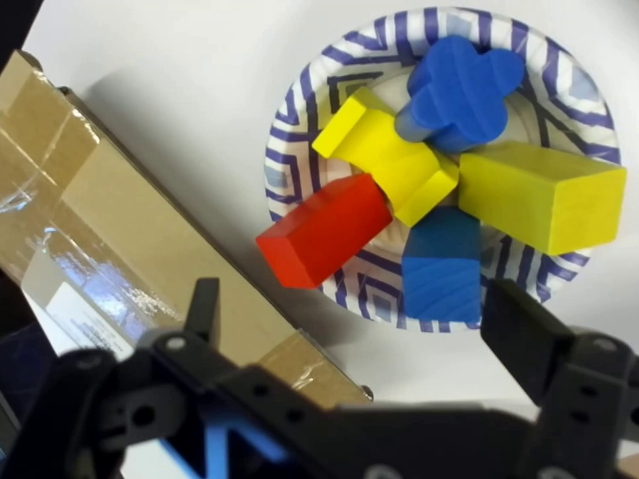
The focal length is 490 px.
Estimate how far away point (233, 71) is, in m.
0.267
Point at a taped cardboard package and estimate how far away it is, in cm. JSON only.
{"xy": [68, 213], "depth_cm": 26.9}
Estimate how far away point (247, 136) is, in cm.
28.0
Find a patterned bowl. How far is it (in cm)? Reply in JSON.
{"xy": [560, 115], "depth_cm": 19.1}
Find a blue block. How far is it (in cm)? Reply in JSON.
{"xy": [453, 115], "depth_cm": 18.2}
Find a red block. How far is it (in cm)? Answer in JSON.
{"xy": [314, 240], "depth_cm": 22.0}
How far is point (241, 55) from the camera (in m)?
0.262
